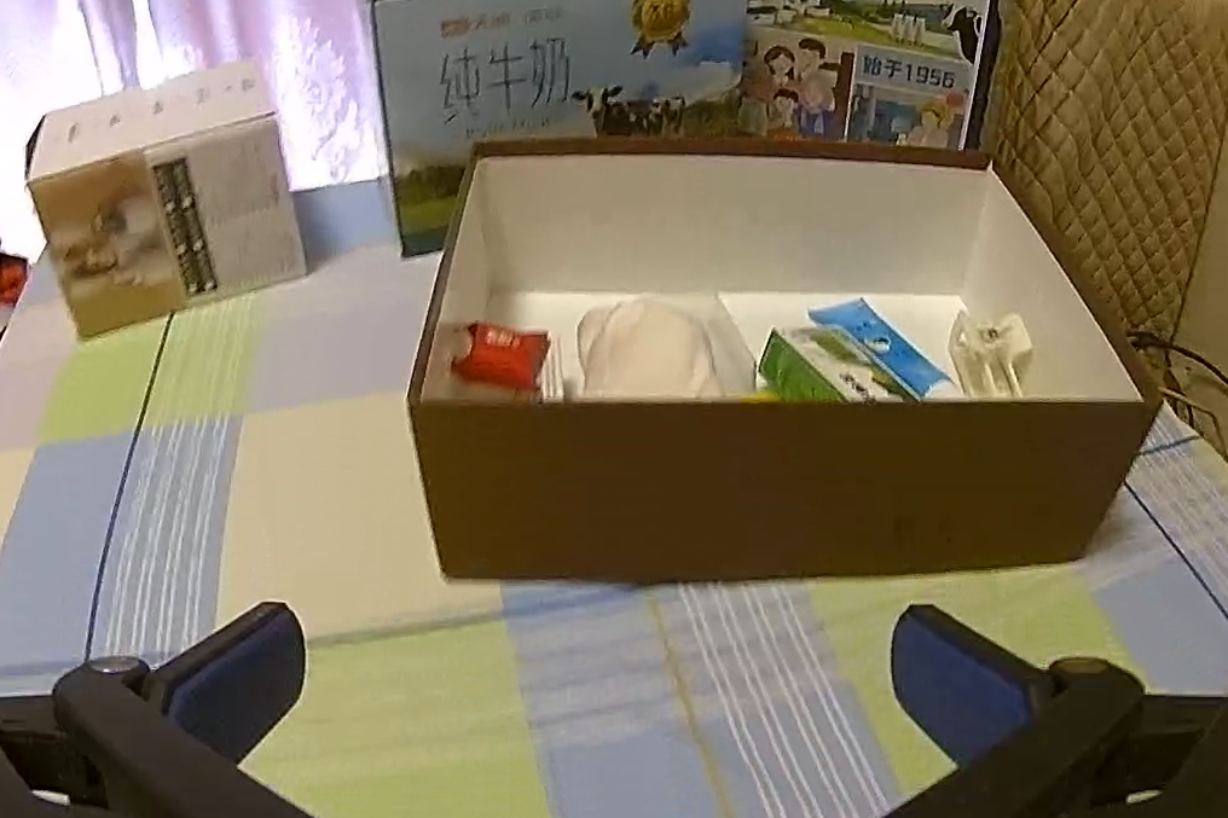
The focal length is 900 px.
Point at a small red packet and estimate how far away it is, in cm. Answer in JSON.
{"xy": [500, 353], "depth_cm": 46.2}
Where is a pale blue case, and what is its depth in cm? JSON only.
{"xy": [552, 85], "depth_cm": 59.8}
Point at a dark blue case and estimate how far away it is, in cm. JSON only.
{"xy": [867, 0], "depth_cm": 62.5}
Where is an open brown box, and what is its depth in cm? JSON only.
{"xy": [782, 489], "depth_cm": 38.4}
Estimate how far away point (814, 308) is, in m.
0.59
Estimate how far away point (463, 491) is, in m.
0.39
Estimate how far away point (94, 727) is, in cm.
7.5
